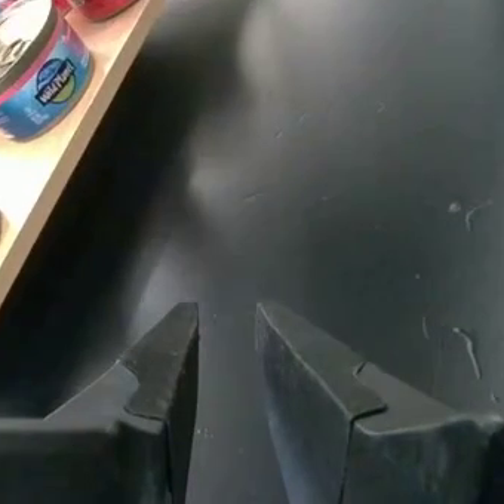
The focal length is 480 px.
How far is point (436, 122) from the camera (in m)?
0.202
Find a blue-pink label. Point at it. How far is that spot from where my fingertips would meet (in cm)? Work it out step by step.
Where the fingertips would meet: pixel (233, 326), depth ~ 11.0 cm
Blue-pink label: pixel (39, 98), depth ~ 27.5 cm
Forward = object depth - fingertip depth = 27.5 - 11.0 = 16.5 cm
Right of the fingertips ~ -9.6 cm
Down from the fingertips ~ -10.1 cm
Straight-line distance = sqrt(forward**2 + right**2 + down**2) = sqrt(16.5**2 + (-9.6)**2 + (-10.1)**2) = 21.6 cm
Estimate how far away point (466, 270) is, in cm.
16.8
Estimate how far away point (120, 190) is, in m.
0.296
